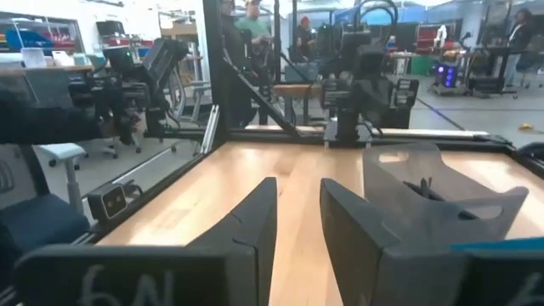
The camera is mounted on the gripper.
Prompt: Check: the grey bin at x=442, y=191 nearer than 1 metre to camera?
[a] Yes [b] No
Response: [a] Yes

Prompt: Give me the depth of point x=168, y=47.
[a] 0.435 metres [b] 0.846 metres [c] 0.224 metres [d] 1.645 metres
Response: [b] 0.846 metres

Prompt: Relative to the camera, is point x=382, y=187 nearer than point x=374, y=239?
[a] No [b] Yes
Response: [a] No

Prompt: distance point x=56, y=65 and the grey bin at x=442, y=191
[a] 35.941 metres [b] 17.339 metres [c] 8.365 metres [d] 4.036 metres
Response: [d] 4.036 metres

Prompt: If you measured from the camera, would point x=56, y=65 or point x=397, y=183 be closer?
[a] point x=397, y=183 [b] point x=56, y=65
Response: [a] point x=397, y=183

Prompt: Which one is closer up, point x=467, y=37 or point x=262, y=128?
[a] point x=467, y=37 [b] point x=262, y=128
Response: [b] point x=262, y=128

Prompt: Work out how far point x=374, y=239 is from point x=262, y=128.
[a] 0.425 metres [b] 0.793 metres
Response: [b] 0.793 metres

